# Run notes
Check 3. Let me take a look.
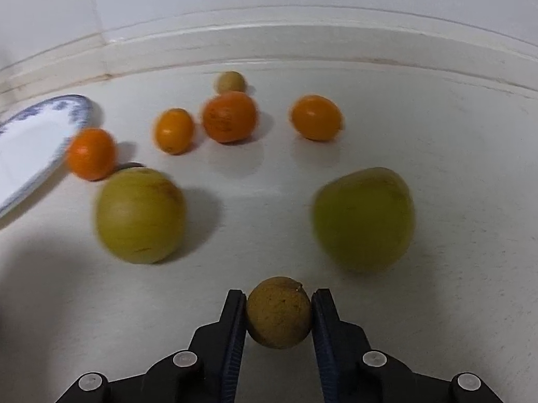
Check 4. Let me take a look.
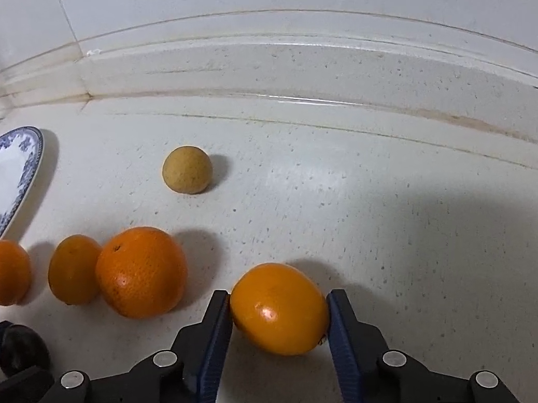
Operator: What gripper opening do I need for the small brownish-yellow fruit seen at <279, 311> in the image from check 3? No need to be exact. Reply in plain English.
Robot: The small brownish-yellow fruit seen at <279, 311> in the image from check 3 is approximately 2 centimeters in width.
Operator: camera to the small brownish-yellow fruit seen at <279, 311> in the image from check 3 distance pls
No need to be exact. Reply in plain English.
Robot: Looking through the camera, the small brownish-yellow fruit seen at <279, 311> in the image from check 3 is about 10 centimeters away.
